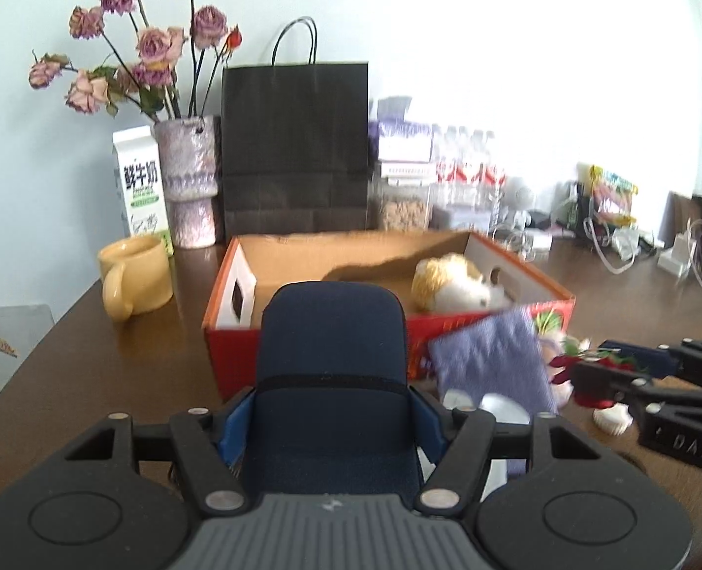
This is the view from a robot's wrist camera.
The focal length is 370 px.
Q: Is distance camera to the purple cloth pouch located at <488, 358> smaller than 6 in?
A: no
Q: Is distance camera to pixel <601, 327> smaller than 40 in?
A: yes
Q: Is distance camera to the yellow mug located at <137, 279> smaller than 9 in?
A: no
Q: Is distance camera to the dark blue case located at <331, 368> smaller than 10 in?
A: yes
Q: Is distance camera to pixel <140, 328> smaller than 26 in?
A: yes
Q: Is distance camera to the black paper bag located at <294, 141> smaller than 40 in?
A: yes
